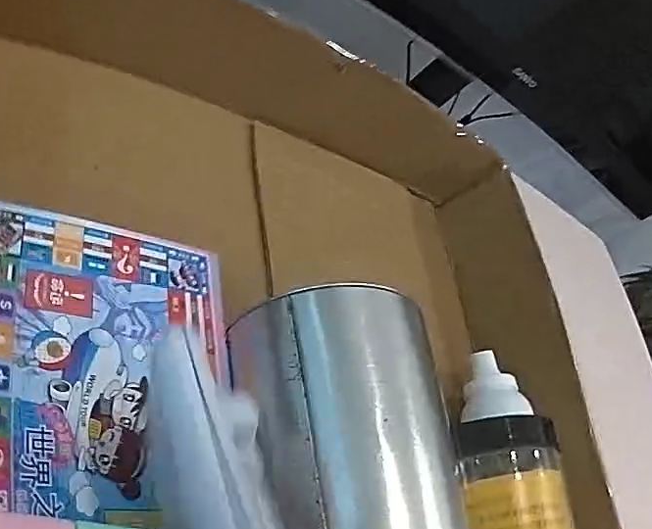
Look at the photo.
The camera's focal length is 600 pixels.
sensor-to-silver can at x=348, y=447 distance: 182 millimeters
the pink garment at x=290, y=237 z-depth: no pink garment in view
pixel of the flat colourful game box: x=54, y=339
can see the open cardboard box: yes
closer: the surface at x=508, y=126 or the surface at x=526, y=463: the surface at x=526, y=463
